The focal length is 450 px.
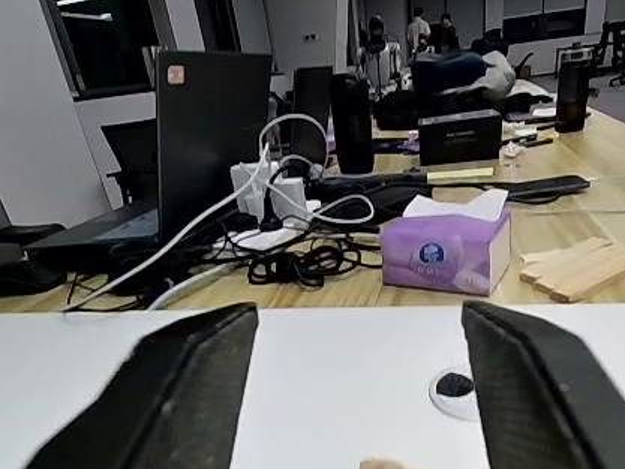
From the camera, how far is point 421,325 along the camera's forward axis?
40.3 centimetres

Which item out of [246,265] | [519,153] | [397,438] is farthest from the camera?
[519,153]

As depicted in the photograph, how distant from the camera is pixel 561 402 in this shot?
0.185ft

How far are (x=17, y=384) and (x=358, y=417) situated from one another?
1.016 ft

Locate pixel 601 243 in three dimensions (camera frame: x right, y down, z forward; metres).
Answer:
(0.345, 0.010, 0.514)

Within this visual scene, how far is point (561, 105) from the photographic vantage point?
1.23m

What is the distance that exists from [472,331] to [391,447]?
0.712 feet

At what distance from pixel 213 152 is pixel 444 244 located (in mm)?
426

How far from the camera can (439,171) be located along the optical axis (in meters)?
1.01

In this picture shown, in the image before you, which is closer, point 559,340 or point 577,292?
point 559,340

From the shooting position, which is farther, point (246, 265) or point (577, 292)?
point (246, 265)

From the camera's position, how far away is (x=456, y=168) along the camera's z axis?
1.02m

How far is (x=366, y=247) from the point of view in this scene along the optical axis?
0.61m

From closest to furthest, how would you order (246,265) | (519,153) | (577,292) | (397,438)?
(397,438) → (577,292) → (246,265) → (519,153)

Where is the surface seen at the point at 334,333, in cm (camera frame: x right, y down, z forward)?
(2.1, 9.2, 41.4)

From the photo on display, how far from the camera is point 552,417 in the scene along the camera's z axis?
0.185ft

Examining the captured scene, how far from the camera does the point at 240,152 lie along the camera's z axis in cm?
82.6

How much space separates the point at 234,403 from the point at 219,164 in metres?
0.70

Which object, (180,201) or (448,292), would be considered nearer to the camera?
(448,292)

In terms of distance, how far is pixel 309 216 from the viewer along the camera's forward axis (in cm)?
67.8

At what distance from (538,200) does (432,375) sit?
0.51m

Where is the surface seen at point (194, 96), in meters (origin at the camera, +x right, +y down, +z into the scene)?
(-0.157, -0.184, 0.662)

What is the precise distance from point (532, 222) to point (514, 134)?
71.2 cm
